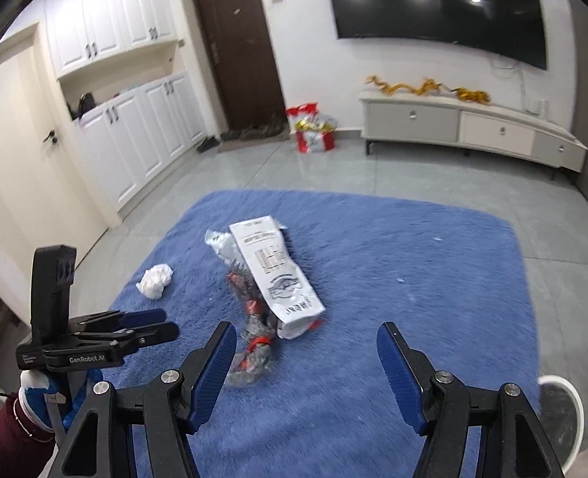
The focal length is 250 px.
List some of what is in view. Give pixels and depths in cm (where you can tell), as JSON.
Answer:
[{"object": "white round bin", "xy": [563, 411]}, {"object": "white TV cabinet", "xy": [465, 124], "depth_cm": 119.4}, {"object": "red gift bag", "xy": [313, 132], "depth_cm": 167.7}, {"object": "carton", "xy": [276, 276], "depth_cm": 25.3}]

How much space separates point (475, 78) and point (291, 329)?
76.99 inches

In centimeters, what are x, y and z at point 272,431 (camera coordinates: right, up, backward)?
(-2.1, -16.8, -17.5)

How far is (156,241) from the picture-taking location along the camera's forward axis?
1373 mm

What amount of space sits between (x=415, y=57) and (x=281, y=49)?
0.950 meters

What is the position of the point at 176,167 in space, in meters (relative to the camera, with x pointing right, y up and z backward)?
(-1.161, 0.728, -2.256)

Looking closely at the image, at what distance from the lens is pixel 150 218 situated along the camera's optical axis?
1.623 metres

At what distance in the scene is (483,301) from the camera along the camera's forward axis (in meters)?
0.216

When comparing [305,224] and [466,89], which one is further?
[466,89]

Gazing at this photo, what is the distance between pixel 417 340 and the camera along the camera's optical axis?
20.9 centimetres

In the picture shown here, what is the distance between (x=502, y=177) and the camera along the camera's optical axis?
1.165 m

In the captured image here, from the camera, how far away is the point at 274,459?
0.154 meters

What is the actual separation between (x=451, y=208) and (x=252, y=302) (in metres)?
0.318

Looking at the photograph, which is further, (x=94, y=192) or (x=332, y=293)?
(x=94, y=192)

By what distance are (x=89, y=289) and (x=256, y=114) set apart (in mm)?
2298

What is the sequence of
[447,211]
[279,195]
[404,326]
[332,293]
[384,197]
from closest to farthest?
1. [404,326]
2. [332,293]
3. [447,211]
4. [384,197]
5. [279,195]

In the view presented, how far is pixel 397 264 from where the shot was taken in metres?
0.284

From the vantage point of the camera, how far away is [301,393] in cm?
19.9
